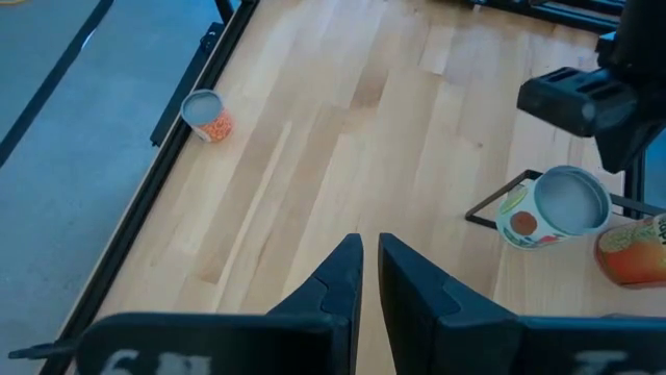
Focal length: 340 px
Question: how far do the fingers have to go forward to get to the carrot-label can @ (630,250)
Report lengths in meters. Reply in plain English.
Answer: Only counting the approach direction, the carrot-label can @ (630,250) is forward of the fingertip plane by 0.187 m.

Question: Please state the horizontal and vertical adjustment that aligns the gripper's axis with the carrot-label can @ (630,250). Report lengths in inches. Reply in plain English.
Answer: Aligning the claw with the carrot-label can @ (630,250) in the gripper's frame takes 10.7 in to the right and 4.3 in down.

